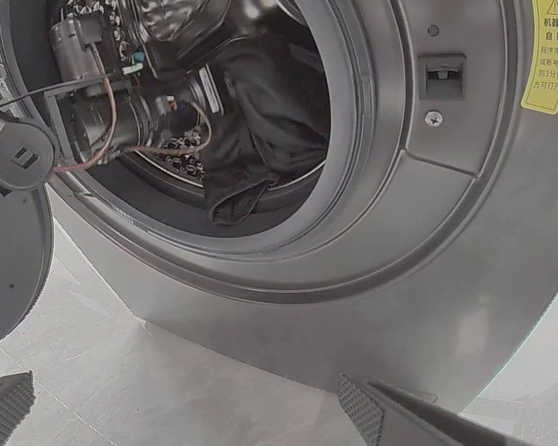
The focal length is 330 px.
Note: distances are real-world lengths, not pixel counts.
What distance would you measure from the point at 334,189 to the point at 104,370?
23.30 inches

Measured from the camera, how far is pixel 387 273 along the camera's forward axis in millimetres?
247

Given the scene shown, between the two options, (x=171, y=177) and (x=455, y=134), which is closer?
(x=455, y=134)

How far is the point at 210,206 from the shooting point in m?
0.340

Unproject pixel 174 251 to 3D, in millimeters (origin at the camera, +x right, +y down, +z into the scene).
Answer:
(-114, 32, 349)

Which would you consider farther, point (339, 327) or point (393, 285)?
point (339, 327)

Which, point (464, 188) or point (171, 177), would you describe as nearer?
point (464, 188)

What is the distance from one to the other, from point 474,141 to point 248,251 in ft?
0.644

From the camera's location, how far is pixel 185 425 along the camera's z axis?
1.542 feet

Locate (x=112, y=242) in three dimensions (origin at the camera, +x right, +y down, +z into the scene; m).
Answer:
(-0.213, 0.027, 0.388)

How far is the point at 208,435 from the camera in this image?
45.6 cm

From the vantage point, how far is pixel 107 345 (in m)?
0.595

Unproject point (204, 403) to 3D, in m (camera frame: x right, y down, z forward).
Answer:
(-0.108, 0.300, 0.496)

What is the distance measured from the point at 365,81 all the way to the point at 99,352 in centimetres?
67.8

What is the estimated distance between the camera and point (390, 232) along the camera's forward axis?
22.1 cm

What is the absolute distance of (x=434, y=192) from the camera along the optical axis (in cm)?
18.7

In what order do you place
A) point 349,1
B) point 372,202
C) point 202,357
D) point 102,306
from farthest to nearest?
point 102,306
point 202,357
point 372,202
point 349,1

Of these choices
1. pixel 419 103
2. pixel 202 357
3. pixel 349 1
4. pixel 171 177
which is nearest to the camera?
pixel 349 1

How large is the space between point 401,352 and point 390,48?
10.84 inches

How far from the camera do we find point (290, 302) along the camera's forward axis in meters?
0.325

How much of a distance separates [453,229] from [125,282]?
1.524 ft

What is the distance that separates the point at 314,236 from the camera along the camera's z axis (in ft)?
0.814

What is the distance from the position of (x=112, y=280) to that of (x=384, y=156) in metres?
0.500
